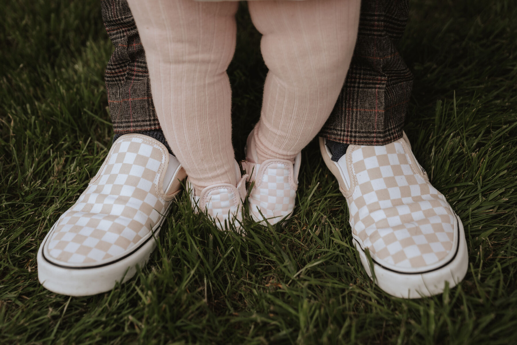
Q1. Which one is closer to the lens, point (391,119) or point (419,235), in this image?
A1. Point (419,235)

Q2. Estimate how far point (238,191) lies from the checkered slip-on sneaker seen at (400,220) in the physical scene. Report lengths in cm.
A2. Roughly 18.1 cm

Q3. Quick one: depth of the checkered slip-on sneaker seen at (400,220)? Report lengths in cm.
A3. Roughly 49.5 cm

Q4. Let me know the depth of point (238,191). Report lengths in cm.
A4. Roughly 53.3 cm

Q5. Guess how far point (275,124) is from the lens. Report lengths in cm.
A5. Roughly 51.4 cm

